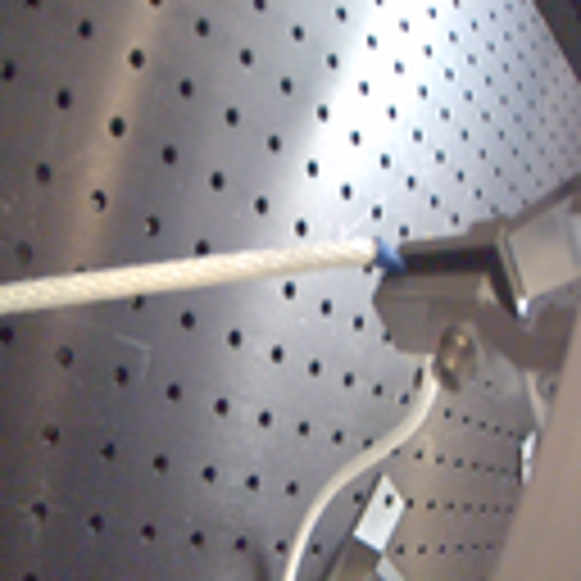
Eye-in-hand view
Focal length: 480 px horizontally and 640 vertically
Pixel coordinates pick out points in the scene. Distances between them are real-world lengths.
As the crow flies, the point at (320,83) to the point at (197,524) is 0.177 m.
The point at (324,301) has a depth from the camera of 0.257 m.
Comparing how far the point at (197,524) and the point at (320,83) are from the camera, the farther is the point at (320,83).
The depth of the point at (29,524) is 0.164 m.
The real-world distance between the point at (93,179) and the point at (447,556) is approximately 0.304 m.
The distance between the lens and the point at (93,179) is 0.178 m.
